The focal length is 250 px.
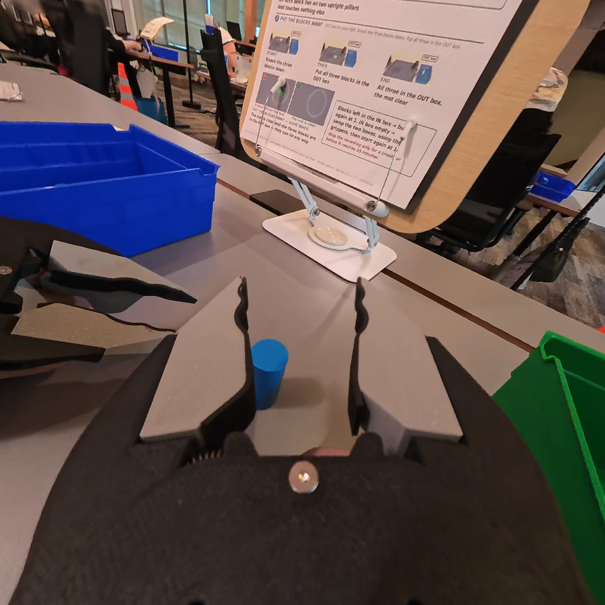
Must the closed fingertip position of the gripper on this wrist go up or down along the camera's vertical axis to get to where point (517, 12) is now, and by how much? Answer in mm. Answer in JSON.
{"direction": "up", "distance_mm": 226}

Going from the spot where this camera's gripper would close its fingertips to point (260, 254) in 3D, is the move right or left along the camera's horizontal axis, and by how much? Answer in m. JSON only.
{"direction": "left", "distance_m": 0.066}

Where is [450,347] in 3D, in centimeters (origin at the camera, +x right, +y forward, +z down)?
(19.1, 32.8, 5.8)

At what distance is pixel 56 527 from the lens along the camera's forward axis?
0.046m

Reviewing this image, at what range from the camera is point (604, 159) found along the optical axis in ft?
3.600

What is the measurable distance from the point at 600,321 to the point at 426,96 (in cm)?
292.9

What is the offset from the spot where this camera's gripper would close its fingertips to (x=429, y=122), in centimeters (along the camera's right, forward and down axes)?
(13.0, 10.6, -16.9)

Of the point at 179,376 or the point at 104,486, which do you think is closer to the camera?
the point at 104,486

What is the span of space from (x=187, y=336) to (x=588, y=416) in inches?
13.04

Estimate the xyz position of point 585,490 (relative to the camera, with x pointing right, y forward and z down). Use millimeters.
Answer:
(141, 127, 94)

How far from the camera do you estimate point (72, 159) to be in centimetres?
38.1

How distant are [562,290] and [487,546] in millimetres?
3304

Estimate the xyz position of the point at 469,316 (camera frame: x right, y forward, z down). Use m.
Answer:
(0.257, 0.390, 0.021)

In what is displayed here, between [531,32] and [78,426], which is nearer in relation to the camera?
[78,426]

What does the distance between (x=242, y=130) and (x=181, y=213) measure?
159 mm

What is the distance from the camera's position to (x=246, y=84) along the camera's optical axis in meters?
2.592

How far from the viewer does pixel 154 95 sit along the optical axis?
3.832 metres

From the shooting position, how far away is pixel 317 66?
0.308 meters

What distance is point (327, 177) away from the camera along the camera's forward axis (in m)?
0.330

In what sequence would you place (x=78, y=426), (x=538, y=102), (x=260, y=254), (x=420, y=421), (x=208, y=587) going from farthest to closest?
(x=538, y=102) > (x=260, y=254) > (x=78, y=426) > (x=420, y=421) > (x=208, y=587)

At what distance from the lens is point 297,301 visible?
1.102ft

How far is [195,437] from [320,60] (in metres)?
0.408

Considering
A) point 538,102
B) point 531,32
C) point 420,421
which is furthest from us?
point 538,102

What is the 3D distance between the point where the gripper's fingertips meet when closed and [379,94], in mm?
262

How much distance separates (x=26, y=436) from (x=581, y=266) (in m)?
4.417

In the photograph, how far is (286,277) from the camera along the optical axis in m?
0.368

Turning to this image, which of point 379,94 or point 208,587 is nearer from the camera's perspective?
point 208,587
